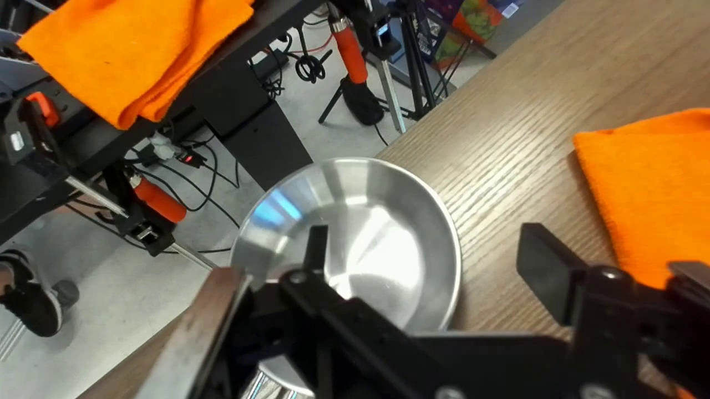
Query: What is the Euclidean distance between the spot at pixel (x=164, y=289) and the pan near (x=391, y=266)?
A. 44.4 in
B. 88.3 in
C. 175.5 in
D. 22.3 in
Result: A
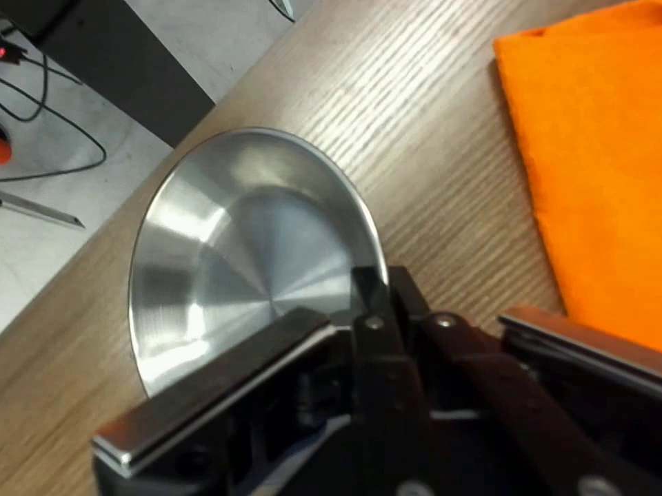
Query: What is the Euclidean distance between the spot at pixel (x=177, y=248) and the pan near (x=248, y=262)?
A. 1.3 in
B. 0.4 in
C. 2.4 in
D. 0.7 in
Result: A
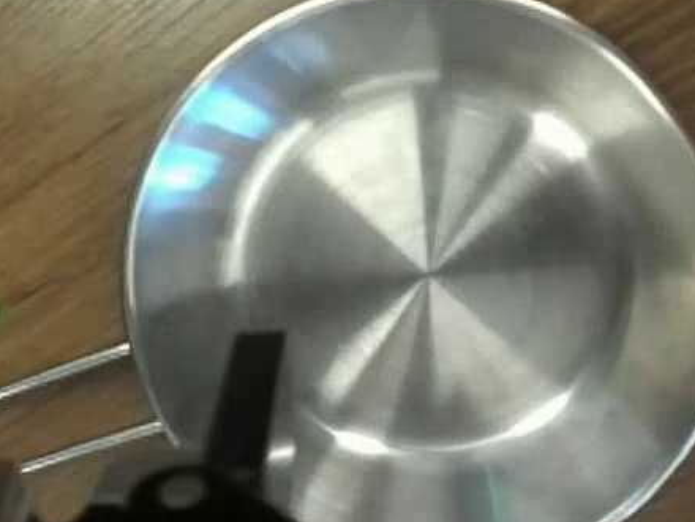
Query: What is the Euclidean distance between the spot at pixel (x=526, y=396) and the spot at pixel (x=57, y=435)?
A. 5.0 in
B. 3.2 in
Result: A
